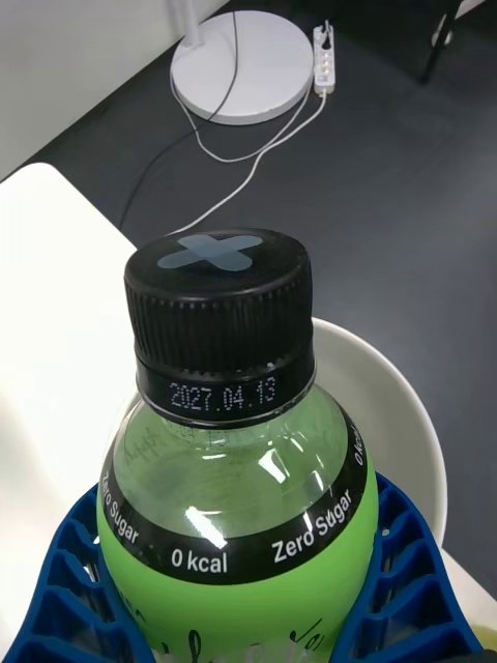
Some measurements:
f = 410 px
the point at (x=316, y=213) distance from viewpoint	1.4m
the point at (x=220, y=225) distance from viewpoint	1.4m
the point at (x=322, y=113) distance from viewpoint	1.5m
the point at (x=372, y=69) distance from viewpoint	1.6m
